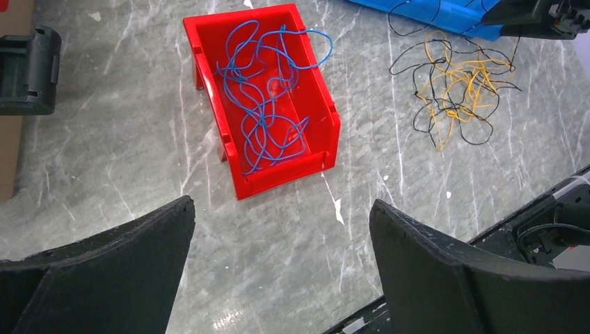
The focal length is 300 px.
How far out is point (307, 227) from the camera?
36.6 centimetres

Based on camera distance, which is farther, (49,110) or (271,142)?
(271,142)

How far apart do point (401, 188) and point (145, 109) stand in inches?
13.23

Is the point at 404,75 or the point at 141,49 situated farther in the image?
the point at 404,75

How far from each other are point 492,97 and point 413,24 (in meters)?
0.182

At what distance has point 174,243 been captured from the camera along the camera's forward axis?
12.3 cm

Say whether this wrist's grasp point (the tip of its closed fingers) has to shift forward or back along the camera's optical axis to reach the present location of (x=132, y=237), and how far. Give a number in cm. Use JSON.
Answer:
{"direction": "back", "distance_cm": 5.7}

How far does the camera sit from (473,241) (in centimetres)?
43.9

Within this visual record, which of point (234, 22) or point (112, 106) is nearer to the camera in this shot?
point (234, 22)

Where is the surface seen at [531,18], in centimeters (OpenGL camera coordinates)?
(28.0, 17.8, -35.1)

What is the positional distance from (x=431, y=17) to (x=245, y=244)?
0.412m

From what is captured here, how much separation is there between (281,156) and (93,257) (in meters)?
0.296

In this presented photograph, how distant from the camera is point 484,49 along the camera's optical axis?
0.506 meters

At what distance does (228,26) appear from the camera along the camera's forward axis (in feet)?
0.990

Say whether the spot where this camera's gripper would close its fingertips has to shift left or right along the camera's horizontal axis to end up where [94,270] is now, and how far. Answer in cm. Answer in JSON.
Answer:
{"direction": "left", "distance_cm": 4.4}

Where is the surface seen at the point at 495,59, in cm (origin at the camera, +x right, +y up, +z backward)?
(34.5, 18.8, -51.0)

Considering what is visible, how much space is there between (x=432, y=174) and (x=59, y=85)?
0.472 meters

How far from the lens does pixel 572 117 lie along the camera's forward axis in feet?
1.791

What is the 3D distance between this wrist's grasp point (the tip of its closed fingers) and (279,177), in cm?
17.5

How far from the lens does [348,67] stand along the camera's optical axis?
0.420 meters

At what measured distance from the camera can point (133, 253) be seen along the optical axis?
9.2cm

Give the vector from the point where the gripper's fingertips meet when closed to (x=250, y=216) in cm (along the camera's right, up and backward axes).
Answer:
(-4.4, -3.8, -19.9)

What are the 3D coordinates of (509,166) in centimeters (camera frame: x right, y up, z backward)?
(34.8, 0.4, -48.1)

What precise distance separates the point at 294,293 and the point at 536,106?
52.5cm

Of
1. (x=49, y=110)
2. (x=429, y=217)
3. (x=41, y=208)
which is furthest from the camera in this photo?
(x=429, y=217)

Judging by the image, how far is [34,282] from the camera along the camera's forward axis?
0.057m

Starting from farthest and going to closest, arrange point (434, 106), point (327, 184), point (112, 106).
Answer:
point (434, 106) > point (327, 184) > point (112, 106)
